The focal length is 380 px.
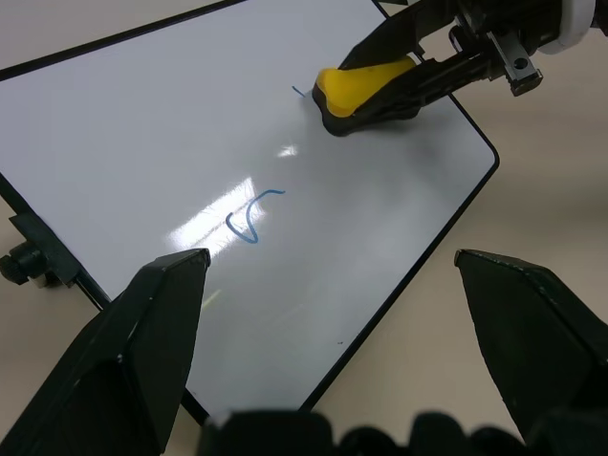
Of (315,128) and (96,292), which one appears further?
(315,128)

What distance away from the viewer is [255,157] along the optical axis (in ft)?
0.655

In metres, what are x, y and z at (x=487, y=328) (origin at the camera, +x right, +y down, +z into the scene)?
(0.044, 0.024, 0.090)

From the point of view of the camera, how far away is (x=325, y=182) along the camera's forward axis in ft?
0.697

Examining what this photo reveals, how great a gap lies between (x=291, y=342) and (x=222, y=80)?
14.8cm

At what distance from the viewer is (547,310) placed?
68mm

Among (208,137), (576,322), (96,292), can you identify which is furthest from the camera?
(208,137)

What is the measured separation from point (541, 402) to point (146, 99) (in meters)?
0.195

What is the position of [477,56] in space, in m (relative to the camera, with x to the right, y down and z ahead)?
(0.087, -0.086, 0.189)

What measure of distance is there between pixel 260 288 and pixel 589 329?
13.1 cm

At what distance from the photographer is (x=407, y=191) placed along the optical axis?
0.233m

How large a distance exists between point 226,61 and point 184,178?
88mm

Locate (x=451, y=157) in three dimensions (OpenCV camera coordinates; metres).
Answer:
(0.102, -0.049, 0.261)

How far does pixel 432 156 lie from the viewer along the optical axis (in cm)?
25.4

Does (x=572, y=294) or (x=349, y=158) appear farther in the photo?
(x=349, y=158)

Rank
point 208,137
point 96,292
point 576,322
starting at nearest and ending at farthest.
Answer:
point 576,322 → point 96,292 → point 208,137

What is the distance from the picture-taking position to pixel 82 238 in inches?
5.85

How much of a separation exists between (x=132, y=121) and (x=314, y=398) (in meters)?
0.151

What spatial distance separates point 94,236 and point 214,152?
0.228ft

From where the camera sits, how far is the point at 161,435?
6.9 centimetres

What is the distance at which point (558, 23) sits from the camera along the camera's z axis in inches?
6.93

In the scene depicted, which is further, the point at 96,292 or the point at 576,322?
the point at 96,292

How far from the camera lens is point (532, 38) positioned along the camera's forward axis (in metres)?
0.181
